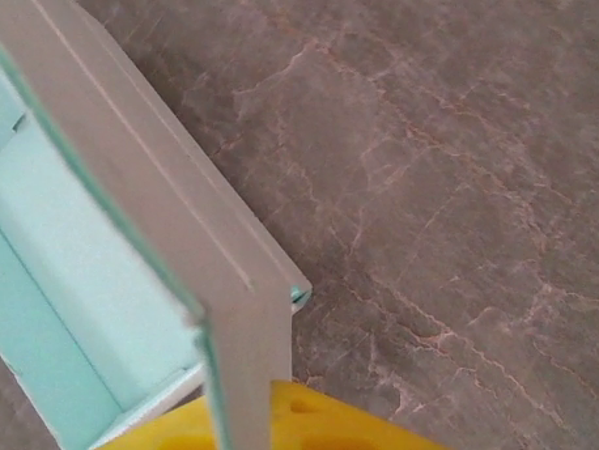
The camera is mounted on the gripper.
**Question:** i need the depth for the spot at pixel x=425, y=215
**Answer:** approx. 222 mm

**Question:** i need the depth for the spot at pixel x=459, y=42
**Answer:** approx. 227 mm

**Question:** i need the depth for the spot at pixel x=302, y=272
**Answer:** approx. 222 mm

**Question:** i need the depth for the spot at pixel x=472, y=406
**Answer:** approx. 214 mm

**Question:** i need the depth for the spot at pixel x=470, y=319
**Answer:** approx. 217 mm

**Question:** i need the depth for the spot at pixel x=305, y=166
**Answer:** approx. 227 mm

